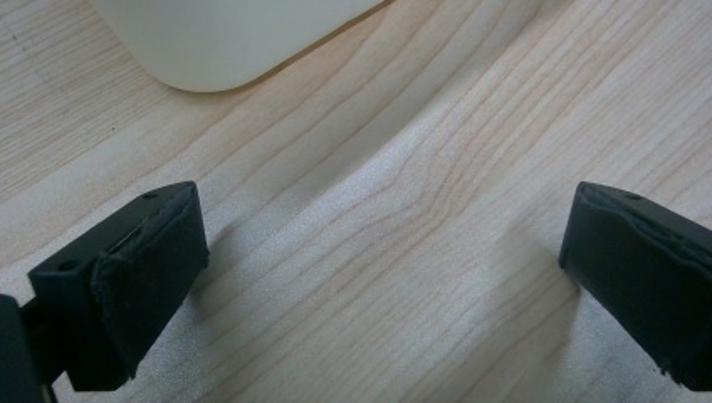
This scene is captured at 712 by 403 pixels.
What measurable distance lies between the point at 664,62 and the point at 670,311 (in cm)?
10.3

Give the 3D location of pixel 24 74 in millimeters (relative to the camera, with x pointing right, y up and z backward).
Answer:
(-110, 42, -120)

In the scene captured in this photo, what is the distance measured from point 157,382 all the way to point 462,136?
0.10 meters

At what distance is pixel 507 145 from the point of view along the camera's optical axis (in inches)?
4.29

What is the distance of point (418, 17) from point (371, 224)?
80mm

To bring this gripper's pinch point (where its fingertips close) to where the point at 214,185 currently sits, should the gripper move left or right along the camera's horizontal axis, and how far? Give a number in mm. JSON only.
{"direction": "left", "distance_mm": 50}

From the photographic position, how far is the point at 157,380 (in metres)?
0.09

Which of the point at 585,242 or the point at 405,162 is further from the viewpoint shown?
the point at 405,162

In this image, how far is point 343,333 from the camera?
0.290 feet

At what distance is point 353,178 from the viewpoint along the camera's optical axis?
0.10 m

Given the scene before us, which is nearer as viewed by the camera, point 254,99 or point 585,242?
point 585,242

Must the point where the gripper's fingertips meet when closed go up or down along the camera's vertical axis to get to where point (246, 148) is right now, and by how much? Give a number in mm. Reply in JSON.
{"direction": "up", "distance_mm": 18}

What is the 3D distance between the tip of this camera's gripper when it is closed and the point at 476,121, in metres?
0.04

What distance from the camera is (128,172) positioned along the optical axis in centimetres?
10.6

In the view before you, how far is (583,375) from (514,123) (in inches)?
2.77

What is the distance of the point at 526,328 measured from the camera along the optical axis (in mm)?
89

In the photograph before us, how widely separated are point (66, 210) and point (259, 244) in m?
0.06

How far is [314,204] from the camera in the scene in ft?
0.33

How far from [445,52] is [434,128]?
0.03 m

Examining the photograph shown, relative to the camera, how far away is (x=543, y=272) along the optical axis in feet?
0.31

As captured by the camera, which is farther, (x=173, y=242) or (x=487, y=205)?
(x=487, y=205)

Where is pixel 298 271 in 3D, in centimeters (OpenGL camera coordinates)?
(-1.5, -1.8, -9.4)

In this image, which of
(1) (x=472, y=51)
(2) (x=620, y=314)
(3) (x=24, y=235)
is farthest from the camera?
(1) (x=472, y=51)

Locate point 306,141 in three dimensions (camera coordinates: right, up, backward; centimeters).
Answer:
(-1.5, 1.8, -10.9)

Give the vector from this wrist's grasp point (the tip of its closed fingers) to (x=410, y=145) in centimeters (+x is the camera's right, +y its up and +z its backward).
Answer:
(0.6, 1.9, 0.3)

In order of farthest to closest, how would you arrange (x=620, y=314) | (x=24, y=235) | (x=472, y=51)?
(x=472, y=51) > (x=24, y=235) > (x=620, y=314)

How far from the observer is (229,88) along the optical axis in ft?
0.37
